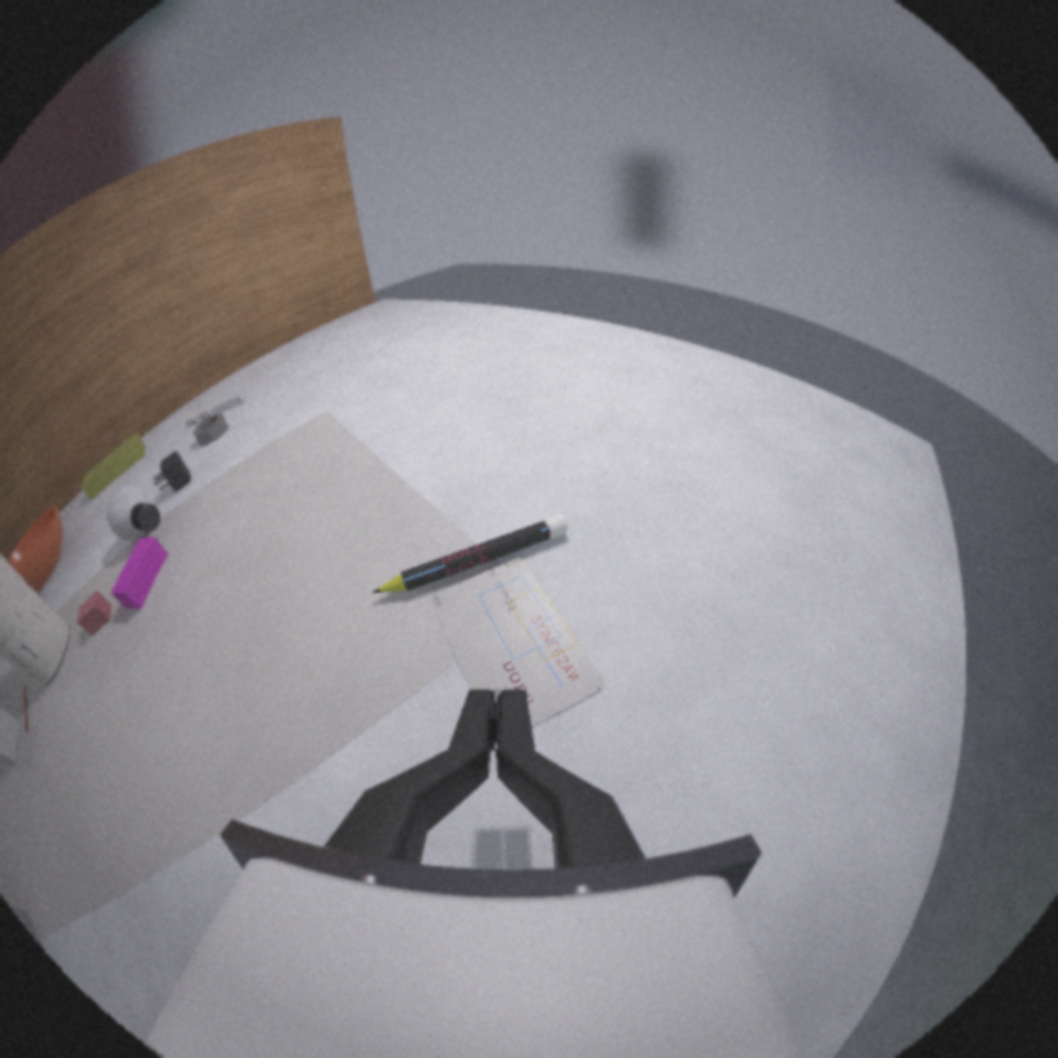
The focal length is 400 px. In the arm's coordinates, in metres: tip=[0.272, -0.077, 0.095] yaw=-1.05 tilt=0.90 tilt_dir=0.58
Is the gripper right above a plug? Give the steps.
Plug: pixel (172, 473)
Spot straight below the gripper: (512, 737)
Offset right in the image: about -0.352 m
Offset up in the image: about 0.208 m
Image right, in the arm's axes = (cos(yaw), sin(yaw)) = (cos(-1.05), sin(-1.05)) = (0.498, -0.867)
Image up, in the arm's axes = (-sin(yaw), cos(yaw)) = (0.867, 0.498)
Move = offset right * image right + offset up * image up = -0.352 * (0.498, -0.867) + 0.208 * (0.867, 0.498) = (0.005, 0.409) m
Target = tip + move = (0.272, -0.077) + (0.005, 0.409) = (0.277, 0.332) m
Length of the move = sqrt(0.005^2 + 0.409^2) = 0.409 m
Lined up (within 0.02 m)? 0.409 >= 0.02, so no
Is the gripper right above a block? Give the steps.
Block: pixel (140, 573)
Spot straight below the gripper: (512, 737)
Offset right in the image: about -0.298 m
Offset up in the image: about 0.083 m
Image right, in the arm's axes = (cos(yaw), sin(yaw)) = (cos(-1.05), sin(-1.05)) = (0.498, -0.867)
Image up, in the arm's axes = (-sin(yaw), cos(yaw)) = (0.867, 0.498)
Move = offset right * image right + offset up * image up = -0.298 * (0.498, -0.867) + 0.083 * (0.867, 0.498) = (-0.076, 0.300) m
Target = tip + move = (0.272, -0.077) + (-0.076, 0.300) = (0.196, 0.223) m
Length of the move = sqrt((-0.076)^2 + 0.300^2) = 0.309 m
Lined up (within 0.02 m)? 0.309 >= 0.02, so no
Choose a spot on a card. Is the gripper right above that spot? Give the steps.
Card: pixel (516, 639)
Spot straight below the gripper: (512, 737)
Offset right in the image: about 0.002 m
Offset up in the image: about 0.047 m
Image right, in the arm's axes = (cos(yaw), sin(yaw)) = (cos(-1.05), sin(-1.05)) = (0.498, -0.867)
Image up, in the arm's axes = (-sin(yaw), cos(yaw)) = (0.867, 0.498)
Move = offset right * image right + offset up * image up = 0.002 * (0.498, -0.867) + 0.047 * (0.867, 0.498) = (0.042, 0.022) m
Target = tip + move = (0.272, -0.077) + (0.042, 0.022) = (0.314, -0.055) m
Length of the move = sqrt(0.042^2 + 0.022^2) = 0.047 m
Lined up (within 0.02 m)? 0.047 >= 0.02, so no
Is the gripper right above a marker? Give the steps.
Marker: pixel (477, 554)
Spot straight below the gripper: (512, 737)
Offset right in the image: about -0.017 m
Offset up in the image: about 0.094 m
Image right, in the arm's axes = (cos(yaw), sin(yaw)) = (cos(-1.05), sin(-1.05)) = (0.498, -0.867)
Image up, in the arm's axes = (-sin(yaw), cos(yaw)) = (0.867, 0.498)
Move = offset right * image right + offset up * image up = -0.017 * (0.498, -0.867) + 0.094 * (0.867, 0.498) = (0.073, 0.062) m
Target = tip + move = (0.272, -0.077) + (0.073, 0.062) = (0.345, -0.015) m
Length of the move = sqrt(0.073^2 + 0.062^2) = 0.096 m
Lined up (within 0.02 m)? 0.096 >= 0.02, so no
